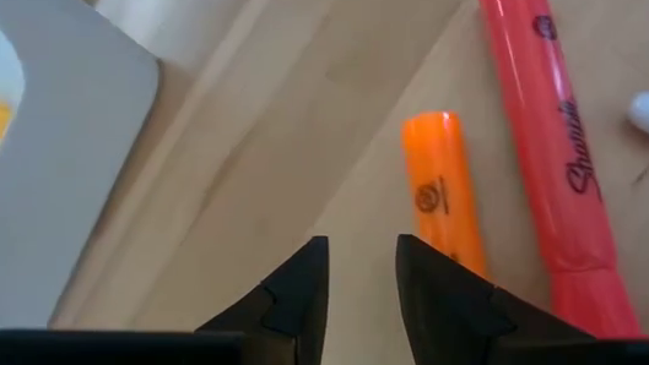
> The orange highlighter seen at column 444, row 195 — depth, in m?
0.118
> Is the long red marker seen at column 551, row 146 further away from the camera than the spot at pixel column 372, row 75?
No
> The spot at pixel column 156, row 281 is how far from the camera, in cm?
17.2
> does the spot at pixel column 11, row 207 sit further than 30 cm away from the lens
No
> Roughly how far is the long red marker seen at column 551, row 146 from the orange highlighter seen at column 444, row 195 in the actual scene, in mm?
31
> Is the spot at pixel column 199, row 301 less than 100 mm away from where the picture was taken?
No
